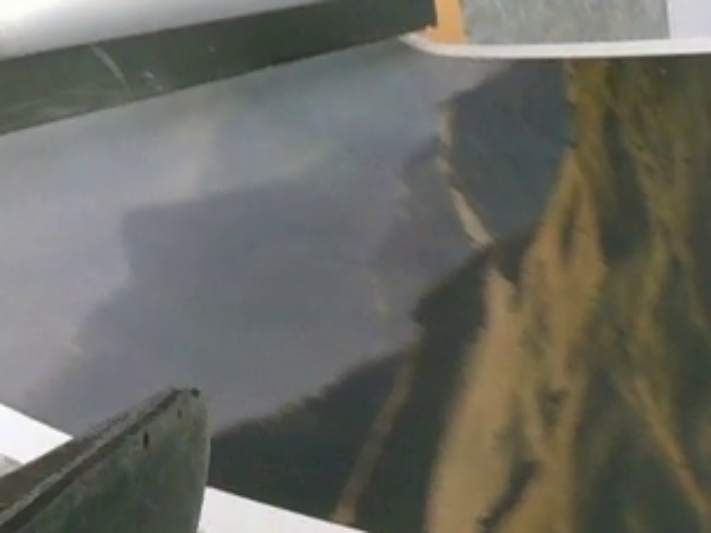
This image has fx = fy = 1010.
what is distance of the surface at (576, 337) to the camera
Reply in plain English. The surface at (576, 337) sits 26.2 centimetres from the camera.
What margin of depth does the surface at (10, 5) have over the surface at (263, 468)? Reply in plain English. Behind the surface at (263, 468), at a greater camera distance, sits the surface at (10, 5), by 10.8 centimetres.
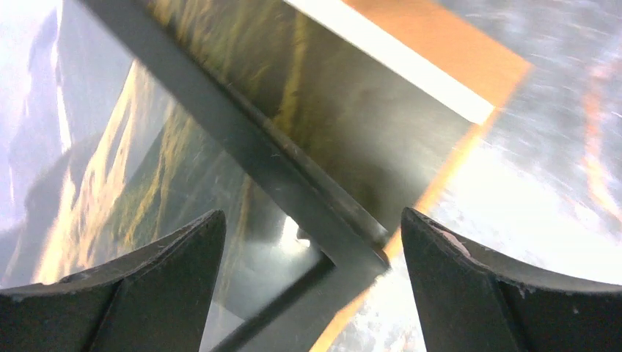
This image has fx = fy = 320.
what is distance of the surface at (478, 84) to the camera
Reply in plain English. The surface at (478, 84) sits 17.2 centimetres from the camera.
What margin of depth does the surface at (20, 188) have over the surface at (331, 303)? Reply in plain English. Behind the surface at (331, 303), at a greater camera distance, sits the surface at (20, 188), by 3.0 centimetres.
